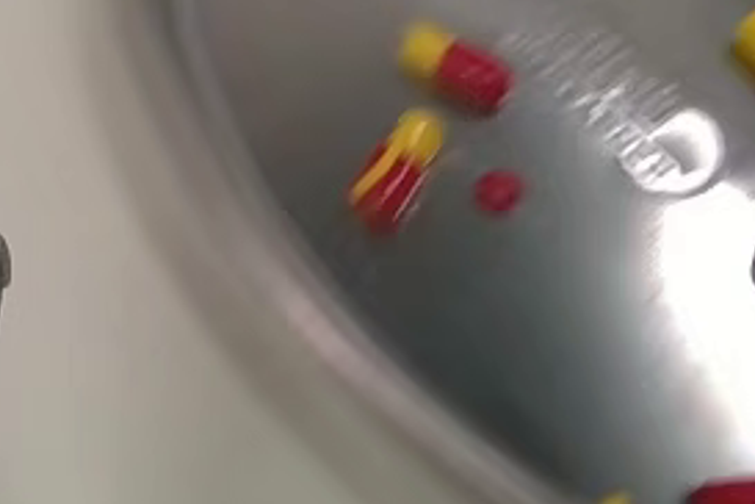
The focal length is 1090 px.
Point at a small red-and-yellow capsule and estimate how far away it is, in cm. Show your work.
Pixel: (394, 173)
Endpoints: (366, 221), (430, 114)
Apparent size = √((430 - 366)² + (221 - 114)²) = 125 px
Physical size ≈ 2.0 cm
Depth = focal length · physical size / apparent size = 1090 · 2.0 / 125 = 17.4 cm
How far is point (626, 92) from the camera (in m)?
0.176
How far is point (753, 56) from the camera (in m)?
0.170
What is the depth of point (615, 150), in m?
0.172
